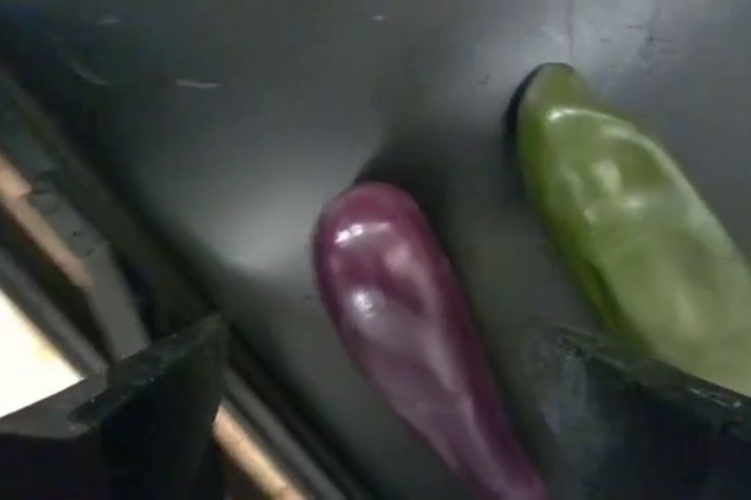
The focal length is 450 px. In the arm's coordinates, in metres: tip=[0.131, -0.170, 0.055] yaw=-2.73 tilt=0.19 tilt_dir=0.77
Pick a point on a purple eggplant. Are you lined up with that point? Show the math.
Purple eggplant: at (402, 334)
Spot straight below the gripper: (386, 287)
Offset right in the image ≈ 0.005 m
Offset up in the image ≈ -0.015 m
Image right, in the arm's axes = (cos(yaw), sin(yaw)) = (cos(-2.73), sin(-2.73)) = (-0.916, -0.400)
Image up, in the arm's axes = (-sin(yaw), cos(yaw)) = (0.400, -0.916)
Move = offset right · image right + offset up · image up = 0.005 · (-0.916, -0.400) + (-0.015) · (0.400, -0.916) = (-0.011, 0.012) m
New position = tip + move = (0.131, -0.170) + (-0.011, 0.012) = (0.120, -0.158) m
Distance to move = √((-0.011)² + 0.012²) = 0.016 m
Lined up (within 0.02 m)? 0.016 < 0.02, so yes
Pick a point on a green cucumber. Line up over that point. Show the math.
Green cucumber: at (623, 238)
Spot straight below the gripper: (386, 287)
Offset right in the image ≈ 0.060 m
Offset up in the image ≈ 0.018 m
Image right, in the arm's axes = (cos(yaw), sin(yaw)) = (cos(-2.73), sin(-2.73)) = (-0.916, -0.400)
Image up, in the arm's axes = (-sin(yaw), cos(yaw)) = (0.400, -0.916)
Move = offset right · image right + offset up · image up = 0.060 · (-0.916, -0.400) + 0.018 · (0.400, -0.916) = (-0.048, -0.040) m
New position = tip + move = (0.131, -0.170) + (-0.048, -0.040) = (0.083, -0.210) m
Distance to move = √((-0.048)² + (-0.040)²) = 0.062 m
Lined up before the move (within 0.02 m)? 0.062 ≥ 0.02, so no
